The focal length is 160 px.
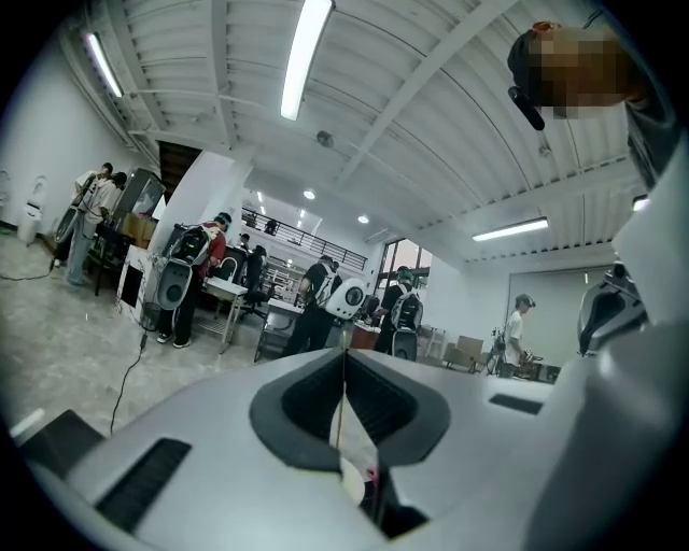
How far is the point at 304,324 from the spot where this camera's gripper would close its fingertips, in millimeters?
1635

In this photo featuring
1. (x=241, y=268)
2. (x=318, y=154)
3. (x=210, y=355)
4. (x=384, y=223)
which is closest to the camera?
(x=210, y=355)

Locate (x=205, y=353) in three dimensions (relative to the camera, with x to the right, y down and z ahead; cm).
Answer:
(-153.3, 86.5, 135.0)

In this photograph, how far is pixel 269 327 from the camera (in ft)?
6.501

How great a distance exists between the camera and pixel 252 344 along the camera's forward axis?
2009mm

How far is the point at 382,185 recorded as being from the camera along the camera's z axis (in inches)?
93.79

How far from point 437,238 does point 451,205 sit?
4.194 ft

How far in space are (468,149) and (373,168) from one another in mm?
1279

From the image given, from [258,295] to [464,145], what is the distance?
339.7 centimetres

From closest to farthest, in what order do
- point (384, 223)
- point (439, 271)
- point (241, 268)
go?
1. point (241, 268)
2. point (384, 223)
3. point (439, 271)

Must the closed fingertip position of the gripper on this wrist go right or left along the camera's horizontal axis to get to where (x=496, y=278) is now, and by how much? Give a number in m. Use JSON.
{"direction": "right", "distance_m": 3.715}

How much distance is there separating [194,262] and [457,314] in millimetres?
5352

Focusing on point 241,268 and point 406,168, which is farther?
point 241,268

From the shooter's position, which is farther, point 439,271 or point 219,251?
point 439,271

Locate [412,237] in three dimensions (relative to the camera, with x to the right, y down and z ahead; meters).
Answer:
(1.408, -0.781, 3.195)

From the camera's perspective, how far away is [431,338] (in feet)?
12.807

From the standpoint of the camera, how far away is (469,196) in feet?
6.230

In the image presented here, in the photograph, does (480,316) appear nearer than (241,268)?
No

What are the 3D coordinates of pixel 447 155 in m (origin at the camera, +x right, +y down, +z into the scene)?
(1.203, -1.409, 1.474)

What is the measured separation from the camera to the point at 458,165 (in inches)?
60.26

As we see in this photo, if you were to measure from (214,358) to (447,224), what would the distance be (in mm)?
4092

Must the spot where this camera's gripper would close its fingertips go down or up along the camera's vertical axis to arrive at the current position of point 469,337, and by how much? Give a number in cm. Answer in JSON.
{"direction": "down", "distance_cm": 153.1}

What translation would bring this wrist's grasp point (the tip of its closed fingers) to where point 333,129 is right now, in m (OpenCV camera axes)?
(-0.154, -1.834, 1.488)

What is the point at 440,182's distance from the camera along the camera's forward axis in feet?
6.253

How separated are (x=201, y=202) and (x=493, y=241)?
18.022 feet

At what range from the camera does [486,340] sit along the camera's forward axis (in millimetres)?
2999

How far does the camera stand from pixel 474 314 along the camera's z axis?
3463mm
